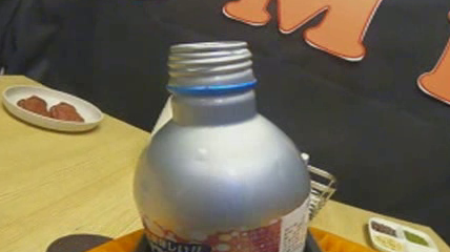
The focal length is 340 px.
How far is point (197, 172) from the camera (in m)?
0.104
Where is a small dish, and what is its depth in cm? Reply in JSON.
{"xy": [52, 108], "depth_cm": 63.5}
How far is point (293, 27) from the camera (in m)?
0.802
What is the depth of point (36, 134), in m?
0.524
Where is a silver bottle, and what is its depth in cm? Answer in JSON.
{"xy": [222, 194], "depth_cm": 10.1}
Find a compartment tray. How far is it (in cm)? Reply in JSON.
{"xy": [403, 240], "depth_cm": 58.2}
